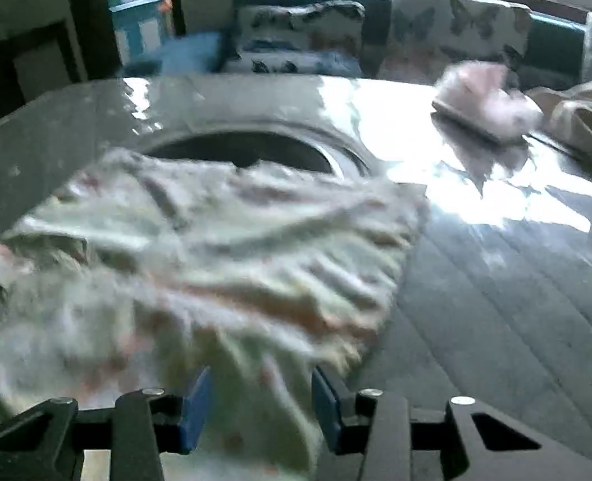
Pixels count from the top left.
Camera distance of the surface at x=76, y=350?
206 millimetres
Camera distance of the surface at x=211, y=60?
1737 millimetres
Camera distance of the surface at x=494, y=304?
239 millimetres
